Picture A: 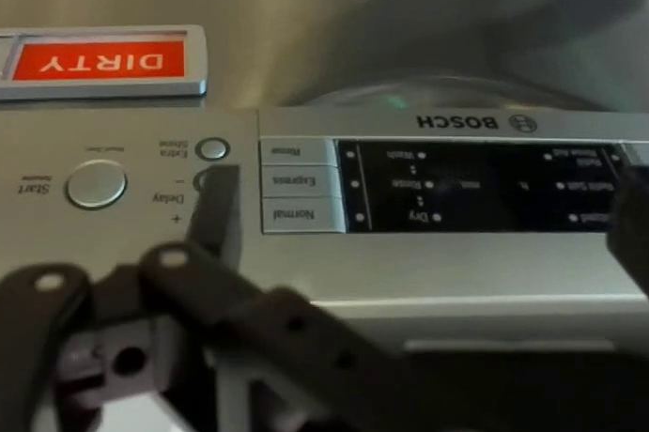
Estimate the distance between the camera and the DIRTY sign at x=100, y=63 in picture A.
approximately 12.2 inches
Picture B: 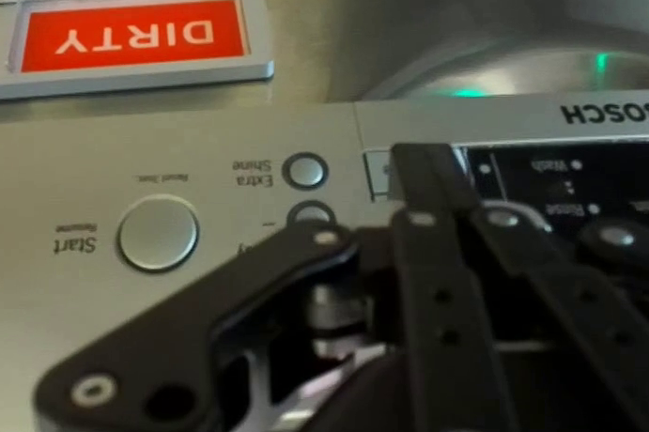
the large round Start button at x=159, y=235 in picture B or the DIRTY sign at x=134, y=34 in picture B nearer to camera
the large round Start button
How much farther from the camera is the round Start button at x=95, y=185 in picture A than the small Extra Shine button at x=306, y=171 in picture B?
2.0 inches
